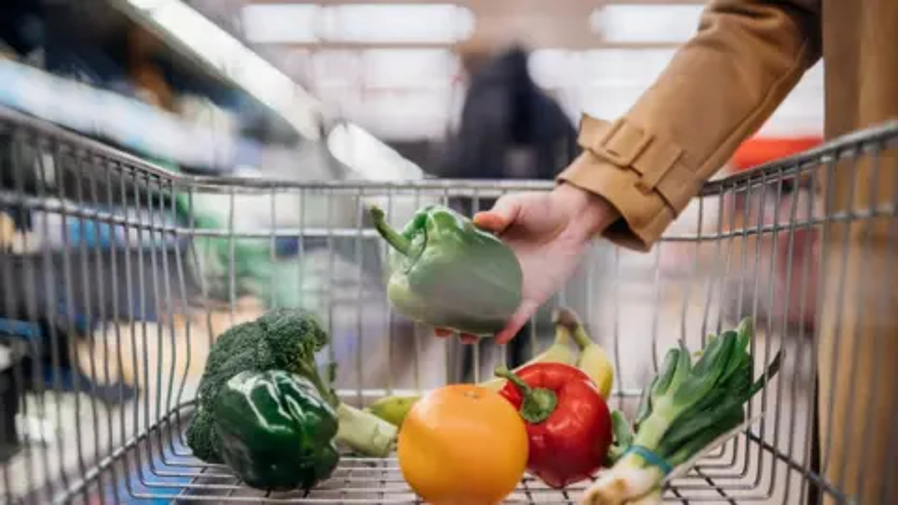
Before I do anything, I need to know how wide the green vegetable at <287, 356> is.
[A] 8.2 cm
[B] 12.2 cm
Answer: B
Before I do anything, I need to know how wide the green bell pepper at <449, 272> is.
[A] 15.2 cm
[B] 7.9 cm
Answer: B
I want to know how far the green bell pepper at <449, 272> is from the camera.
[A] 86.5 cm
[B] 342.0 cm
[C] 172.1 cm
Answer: A
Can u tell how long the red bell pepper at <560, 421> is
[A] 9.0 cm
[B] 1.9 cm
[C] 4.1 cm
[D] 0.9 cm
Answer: A
